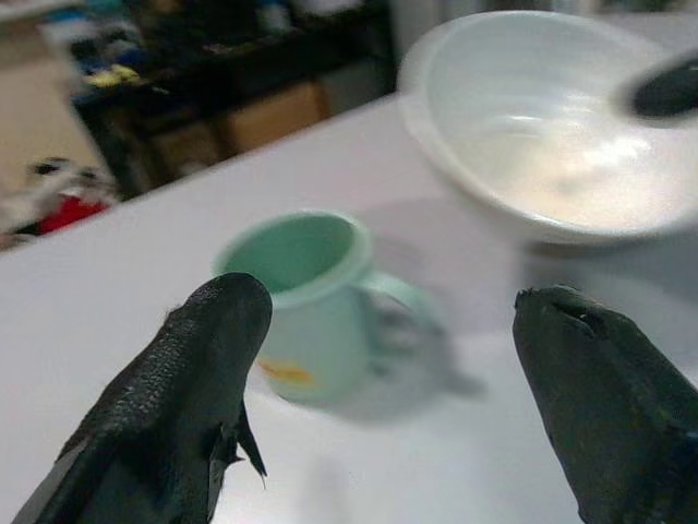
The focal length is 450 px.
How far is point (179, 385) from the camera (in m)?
0.063
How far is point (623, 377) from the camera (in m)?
0.066
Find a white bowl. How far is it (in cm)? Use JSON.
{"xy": [513, 100], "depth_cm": 28.3}
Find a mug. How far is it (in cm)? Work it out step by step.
Position in the image: (331, 240)
Edges: (256, 226), (368, 367)
Size in pixels = sqrt((368 - 256)**2 + (367 - 226)**2) = 180 px
Actual size ~ 10.9 cm
Distance from the camera = focal length * actual size / size in pixels = 450 * 10.9 / 180 = 27.2 cm
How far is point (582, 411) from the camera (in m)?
0.074
